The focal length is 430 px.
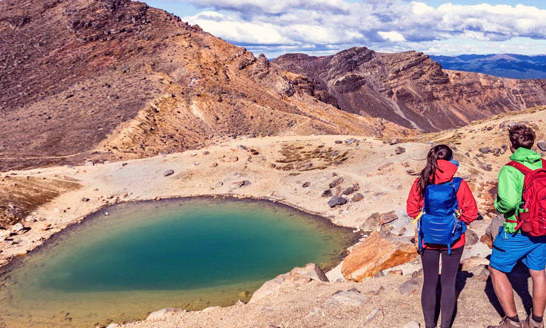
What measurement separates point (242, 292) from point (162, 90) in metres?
48.3

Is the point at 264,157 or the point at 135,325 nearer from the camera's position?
the point at 135,325

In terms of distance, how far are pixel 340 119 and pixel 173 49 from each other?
104 ft

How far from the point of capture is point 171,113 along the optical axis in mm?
56441

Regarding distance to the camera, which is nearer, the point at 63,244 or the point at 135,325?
the point at 135,325

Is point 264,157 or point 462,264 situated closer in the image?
point 462,264

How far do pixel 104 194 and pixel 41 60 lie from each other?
53370mm

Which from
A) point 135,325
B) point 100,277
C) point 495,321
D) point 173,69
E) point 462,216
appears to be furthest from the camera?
point 173,69

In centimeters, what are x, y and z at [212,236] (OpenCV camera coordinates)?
(-343, 409, 2421)

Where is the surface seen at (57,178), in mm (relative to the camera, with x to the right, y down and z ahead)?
(-16796, 1126, 32779)

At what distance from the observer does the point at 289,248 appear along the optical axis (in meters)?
21.9

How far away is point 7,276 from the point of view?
19.1 meters

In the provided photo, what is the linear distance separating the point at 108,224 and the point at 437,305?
72.0 ft

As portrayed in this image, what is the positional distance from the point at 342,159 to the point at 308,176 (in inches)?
142

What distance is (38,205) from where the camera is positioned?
91.9 ft

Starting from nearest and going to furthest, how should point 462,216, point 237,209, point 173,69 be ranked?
point 462,216
point 237,209
point 173,69

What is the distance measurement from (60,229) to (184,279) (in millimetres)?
11223

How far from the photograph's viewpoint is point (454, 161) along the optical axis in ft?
23.8

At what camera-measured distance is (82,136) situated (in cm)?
4860

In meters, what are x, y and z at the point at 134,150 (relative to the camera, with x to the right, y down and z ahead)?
(-15.06, -1.47, 46.22)

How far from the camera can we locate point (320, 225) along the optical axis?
25187mm

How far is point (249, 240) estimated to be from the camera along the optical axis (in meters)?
23.3

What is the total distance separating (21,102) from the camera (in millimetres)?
61062
